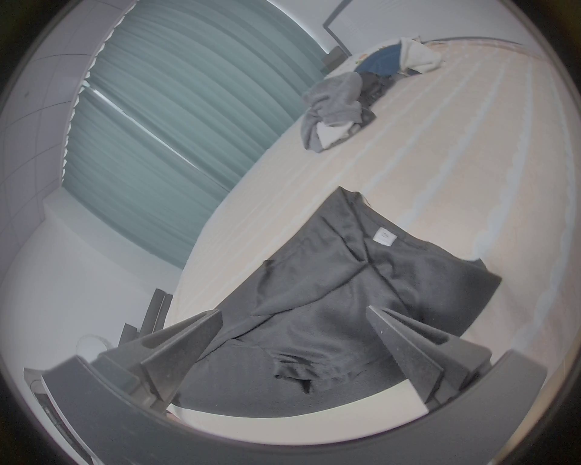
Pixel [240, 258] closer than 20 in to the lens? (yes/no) Yes
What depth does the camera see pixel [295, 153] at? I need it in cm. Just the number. 52
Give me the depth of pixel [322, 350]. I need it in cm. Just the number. 12
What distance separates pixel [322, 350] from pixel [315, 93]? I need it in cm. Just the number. 51
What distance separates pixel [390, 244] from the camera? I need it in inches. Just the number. 5
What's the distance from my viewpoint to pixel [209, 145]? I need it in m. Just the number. 1.31
